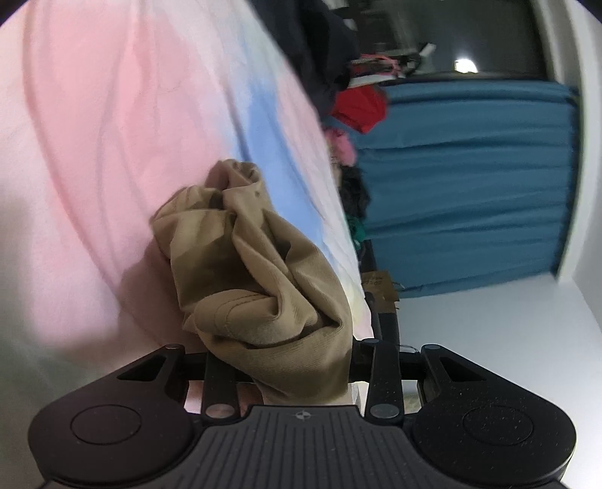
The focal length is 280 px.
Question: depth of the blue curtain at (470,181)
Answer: approx. 148.7 centimetres

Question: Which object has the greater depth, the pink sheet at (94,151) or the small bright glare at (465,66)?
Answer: the small bright glare

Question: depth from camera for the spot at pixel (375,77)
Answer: approx. 88.3 centimetres

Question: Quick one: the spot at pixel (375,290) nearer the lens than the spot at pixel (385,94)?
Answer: no

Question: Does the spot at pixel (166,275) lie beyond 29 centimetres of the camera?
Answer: no

